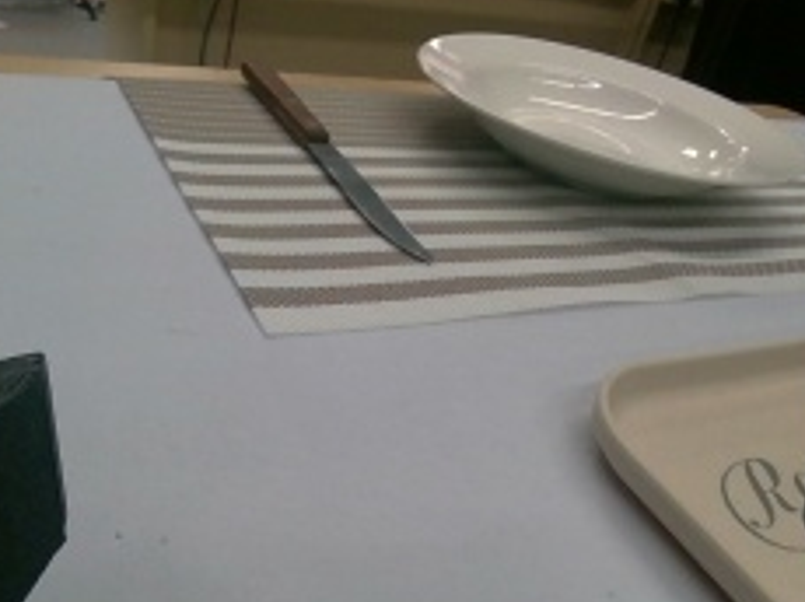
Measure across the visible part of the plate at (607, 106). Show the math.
Actual size ~ 19.1 cm
Edge pixels: (424, 71), (797, 178)
Size in the image = sqrt((797 - 424)**2 + (178 - 71)**2) = 388 px
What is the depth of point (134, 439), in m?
0.190
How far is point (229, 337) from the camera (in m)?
0.230
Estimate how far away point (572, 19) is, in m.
1.792
